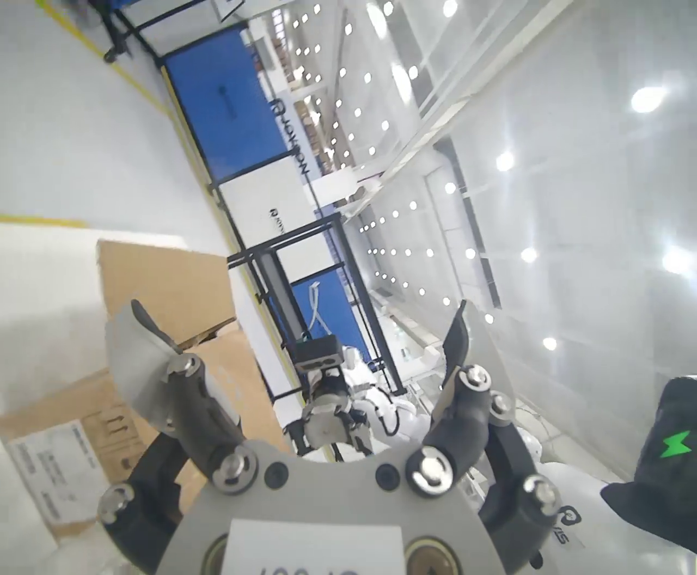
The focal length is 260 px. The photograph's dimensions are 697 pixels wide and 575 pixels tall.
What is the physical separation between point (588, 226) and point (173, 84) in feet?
18.427

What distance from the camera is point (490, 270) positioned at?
5.183m

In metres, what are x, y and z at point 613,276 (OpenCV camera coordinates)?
(3.934, -0.229, 3.386)

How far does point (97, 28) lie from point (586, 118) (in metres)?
5.316

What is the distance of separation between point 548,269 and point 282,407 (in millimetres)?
4590

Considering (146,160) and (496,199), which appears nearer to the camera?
(146,160)

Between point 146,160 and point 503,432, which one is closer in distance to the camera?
point 503,432

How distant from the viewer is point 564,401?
460.4cm

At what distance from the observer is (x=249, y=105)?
279.8 cm

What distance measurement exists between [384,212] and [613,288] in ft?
16.819

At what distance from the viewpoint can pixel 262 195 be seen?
2.969 meters

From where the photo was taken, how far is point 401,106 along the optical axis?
15.832ft

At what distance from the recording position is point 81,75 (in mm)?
1425

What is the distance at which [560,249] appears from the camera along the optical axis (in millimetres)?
3875

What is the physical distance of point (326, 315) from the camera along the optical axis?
329.8cm

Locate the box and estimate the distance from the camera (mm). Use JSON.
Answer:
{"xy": [162, 283], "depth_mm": 288}

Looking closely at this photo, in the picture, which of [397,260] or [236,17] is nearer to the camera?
[236,17]

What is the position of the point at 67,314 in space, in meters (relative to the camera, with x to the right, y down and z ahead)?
(-0.372, 0.031, 0.343)
